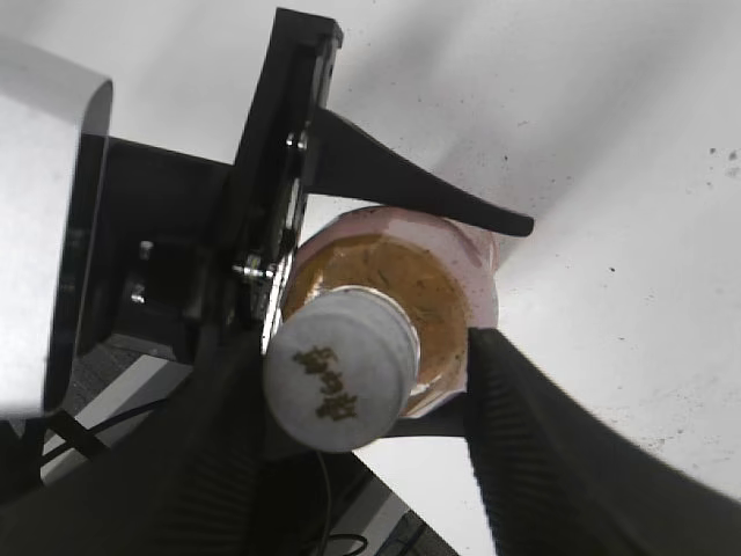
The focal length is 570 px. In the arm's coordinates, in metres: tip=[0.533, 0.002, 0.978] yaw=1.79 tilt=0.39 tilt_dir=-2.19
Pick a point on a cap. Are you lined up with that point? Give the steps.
Cap: at (339, 367)
Going straight down, the gripper lands at: (368, 376)
Gap right in the picture ≈ -0.003 m
Gap up in the picture ≈ 0.005 m
Picture right, in the arm's axes = (cos(yaw), sin(yaw)) = (cos(1.79), sin(1.79)) = (-0.217, 0.976)
Picture up, in the arm's axes = (-sin(yaw), cos(yaw)) = (-0.976, -0.217)
Move = gap right × picture right + gap up × picture up = -0.003 × (-0.217, 0.976) + 0.005 × (-0.976, -0.217) = (-0.004, -0.004) m
Target = tip + move = (0.533, 0.002) + (-0.004, -0.004) = (0.529, -0.002) m
Length of the move = √((-0.004)² + (-0.004)²) = 0.006 m
Lined up (within 0.02 m)? 0.006 < 0.02, so yes
